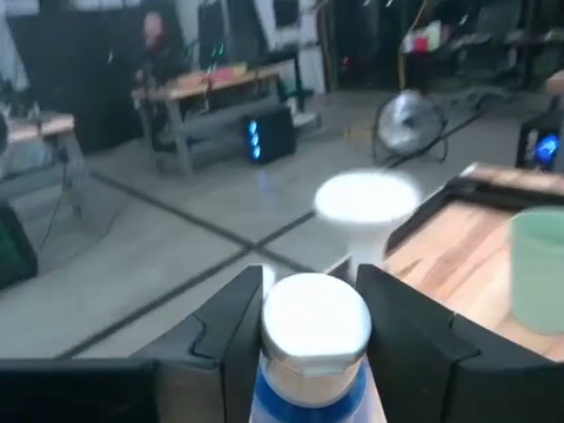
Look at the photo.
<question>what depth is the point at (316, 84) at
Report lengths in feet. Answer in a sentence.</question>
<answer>I'd say 17 ft.</answer>
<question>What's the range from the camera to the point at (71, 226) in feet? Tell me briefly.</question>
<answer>About 10 ft.</answer>
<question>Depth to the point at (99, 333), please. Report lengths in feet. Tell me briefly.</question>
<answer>Roughly 6 ft.</answer>
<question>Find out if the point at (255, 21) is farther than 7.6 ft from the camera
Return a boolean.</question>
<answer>true</answer>
